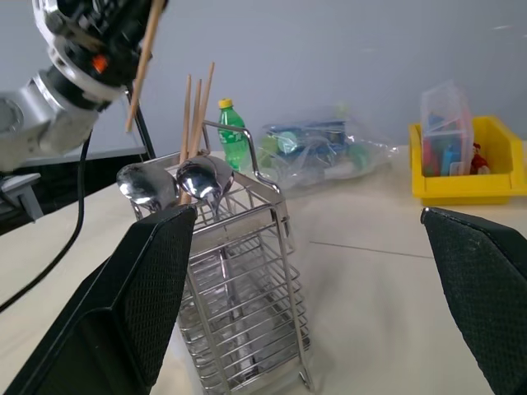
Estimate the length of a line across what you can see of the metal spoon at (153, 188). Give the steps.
Physical size: about 4.0 cm
Edge pixels: (119, 188), (178, 188)
Size in the image = 178 - 119 = 59 px
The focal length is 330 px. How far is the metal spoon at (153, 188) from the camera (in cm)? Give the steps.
Distance from the camera = focal length * physical size / size in the image = 330 * 4.0 / 59 = 22.4 cm
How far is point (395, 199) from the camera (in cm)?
46.7
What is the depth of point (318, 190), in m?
0.549
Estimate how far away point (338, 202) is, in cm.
50.0
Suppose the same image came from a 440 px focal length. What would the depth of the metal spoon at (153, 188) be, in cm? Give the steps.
Distance from the camera = focal length * physical size / size in the image = 440 * 4.0 / 59 = 29.8 cm
